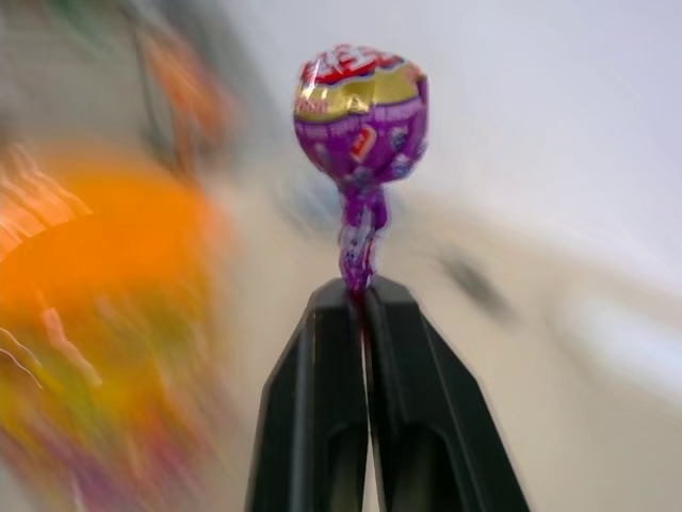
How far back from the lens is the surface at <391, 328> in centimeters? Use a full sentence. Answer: From the lens, the surface at <391, 328> is about 7.2 cm away.
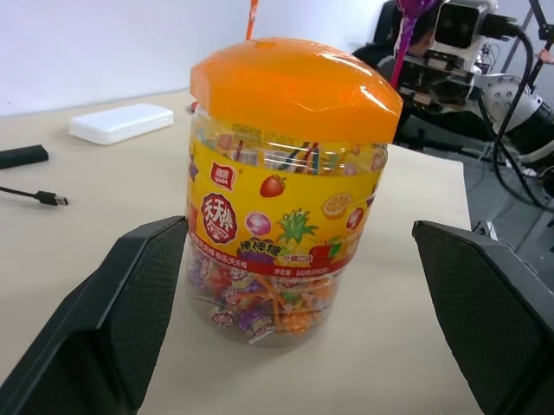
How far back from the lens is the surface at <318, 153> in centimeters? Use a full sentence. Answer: From the lens, the surface at <318, 153> is about 18.1 cm away.
